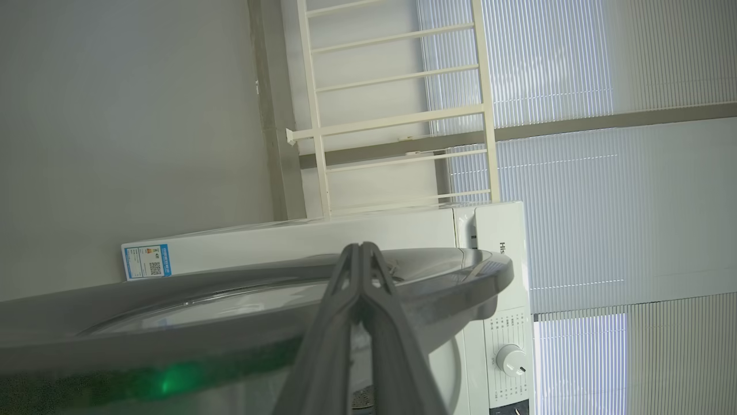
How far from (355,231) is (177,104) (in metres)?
0.615

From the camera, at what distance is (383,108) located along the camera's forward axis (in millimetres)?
1226

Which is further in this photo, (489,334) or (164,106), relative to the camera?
(164,106)

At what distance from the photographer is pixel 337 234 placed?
0.474 m

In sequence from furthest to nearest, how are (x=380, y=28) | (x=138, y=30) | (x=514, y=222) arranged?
(x=380, y=28) > (x=138, y=30) > (x=514, y=222)

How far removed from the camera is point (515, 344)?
468mm

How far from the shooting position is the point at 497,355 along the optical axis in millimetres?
471

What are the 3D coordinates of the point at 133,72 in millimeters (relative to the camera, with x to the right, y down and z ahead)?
(-515, -285, 603)

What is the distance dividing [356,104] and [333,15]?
39.5 centimetres

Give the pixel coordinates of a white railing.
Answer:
(397, 121)

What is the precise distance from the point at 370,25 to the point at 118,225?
114.6 cm

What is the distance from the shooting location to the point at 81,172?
0.492 metres

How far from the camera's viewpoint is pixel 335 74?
122.9cm

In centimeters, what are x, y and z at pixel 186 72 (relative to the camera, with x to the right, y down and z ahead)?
(-48.9, -34.8, 75.3)

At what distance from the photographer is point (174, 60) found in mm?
721

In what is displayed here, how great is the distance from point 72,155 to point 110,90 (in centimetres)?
16.1

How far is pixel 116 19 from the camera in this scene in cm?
56.4

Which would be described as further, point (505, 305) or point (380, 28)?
point (380, 28)
